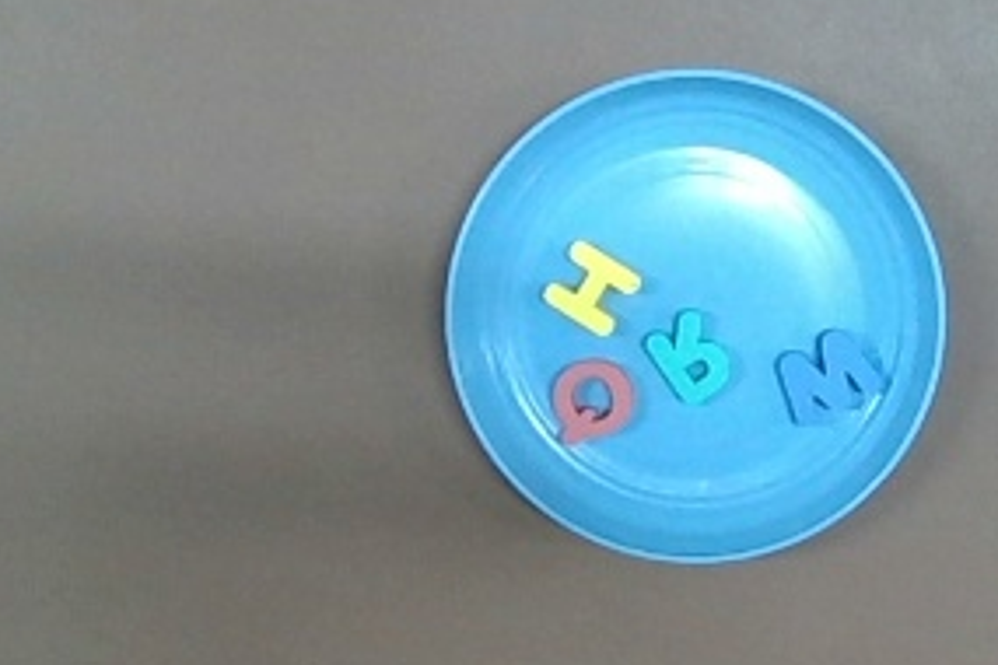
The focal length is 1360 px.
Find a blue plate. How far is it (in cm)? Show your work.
Pixel: (698, 271)
Opposite edges: (446, 316), (943, 316)
Apparent size = 943 - 446 = 497 px
Physical size: about 19.8 cm
Depth = focal length * physical size / apparent size = 1360 * 19.8 / 497 = 54.2 cm
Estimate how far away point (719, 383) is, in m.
0.556
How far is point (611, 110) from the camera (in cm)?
53.5
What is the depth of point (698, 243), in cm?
55.2
